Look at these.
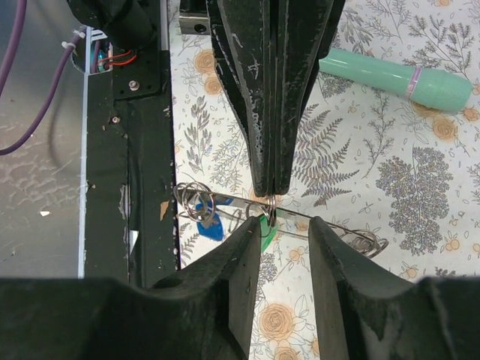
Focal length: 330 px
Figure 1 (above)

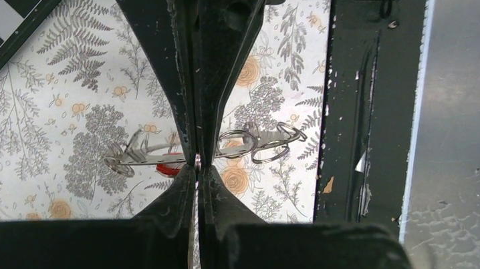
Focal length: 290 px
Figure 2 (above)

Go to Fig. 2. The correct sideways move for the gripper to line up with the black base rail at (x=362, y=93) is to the right.
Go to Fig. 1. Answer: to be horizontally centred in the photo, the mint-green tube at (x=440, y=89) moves left.
